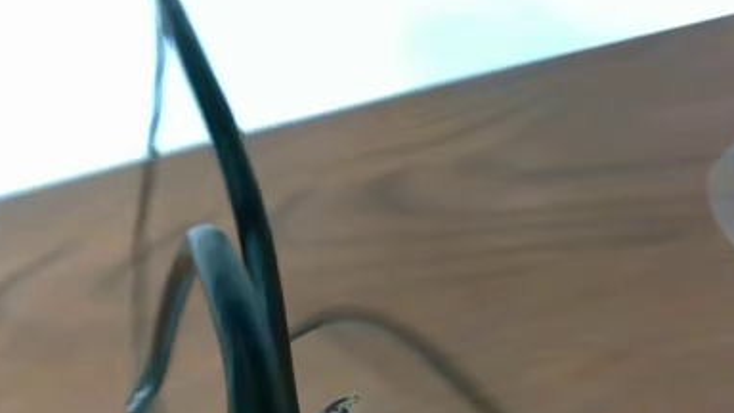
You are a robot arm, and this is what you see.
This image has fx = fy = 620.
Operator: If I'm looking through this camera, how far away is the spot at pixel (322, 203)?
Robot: 0.468 meters
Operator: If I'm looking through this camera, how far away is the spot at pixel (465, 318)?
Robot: 0.430 meters
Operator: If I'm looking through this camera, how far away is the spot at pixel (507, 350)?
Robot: 0.420 meters
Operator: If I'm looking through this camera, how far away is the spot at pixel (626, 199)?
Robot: 0.452 meters
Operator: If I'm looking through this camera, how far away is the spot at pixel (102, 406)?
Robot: 0.424 meters
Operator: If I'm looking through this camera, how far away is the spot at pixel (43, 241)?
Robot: 0.475 meters
